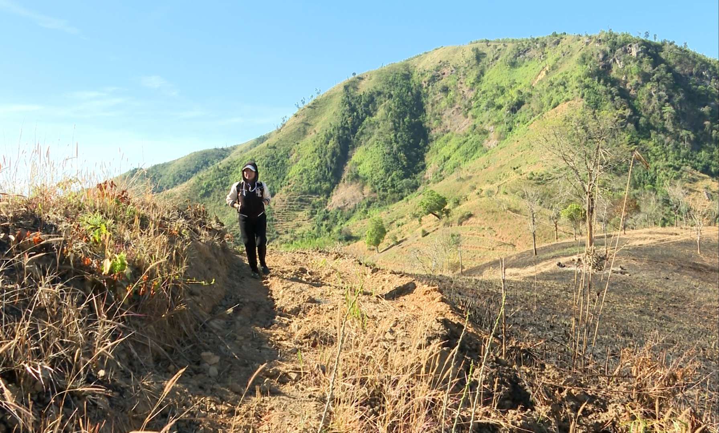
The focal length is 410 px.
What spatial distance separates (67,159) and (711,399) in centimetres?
790

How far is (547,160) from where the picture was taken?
17281 millimetres

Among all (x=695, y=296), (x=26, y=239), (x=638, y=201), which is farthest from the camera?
(x=638, y=201)

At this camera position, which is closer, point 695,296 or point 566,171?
point 695,296

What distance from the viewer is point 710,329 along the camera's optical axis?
956 centimetres

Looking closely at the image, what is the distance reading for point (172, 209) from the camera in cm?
472

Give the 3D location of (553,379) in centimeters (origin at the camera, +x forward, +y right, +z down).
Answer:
(347, 166, 139)

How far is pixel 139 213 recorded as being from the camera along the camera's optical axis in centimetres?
383

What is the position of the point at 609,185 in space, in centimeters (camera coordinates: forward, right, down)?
(1869, 1148, -143)

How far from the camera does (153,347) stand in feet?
8.80

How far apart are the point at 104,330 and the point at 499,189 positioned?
200 ft

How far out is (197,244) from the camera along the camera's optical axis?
169 inches

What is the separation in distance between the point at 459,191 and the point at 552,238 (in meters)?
30.4

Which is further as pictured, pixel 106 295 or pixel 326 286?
pixel 326 286

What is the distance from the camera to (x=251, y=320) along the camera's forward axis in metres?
3.66

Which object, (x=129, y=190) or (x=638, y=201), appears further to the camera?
(x=638, y=201)

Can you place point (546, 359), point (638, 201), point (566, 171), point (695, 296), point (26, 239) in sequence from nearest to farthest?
1. point (26, 239)
2. point (546, 359)
3. point (695, 296)
4. point (566, 171)
5. point (638, 201)

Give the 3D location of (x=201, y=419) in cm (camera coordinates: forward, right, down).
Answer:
(225, -87, 112)

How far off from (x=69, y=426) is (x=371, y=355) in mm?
1743

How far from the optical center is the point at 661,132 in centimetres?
6969

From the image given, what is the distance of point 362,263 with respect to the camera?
6.38 meters

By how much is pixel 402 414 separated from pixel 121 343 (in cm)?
176

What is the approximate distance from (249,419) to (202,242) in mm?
2595
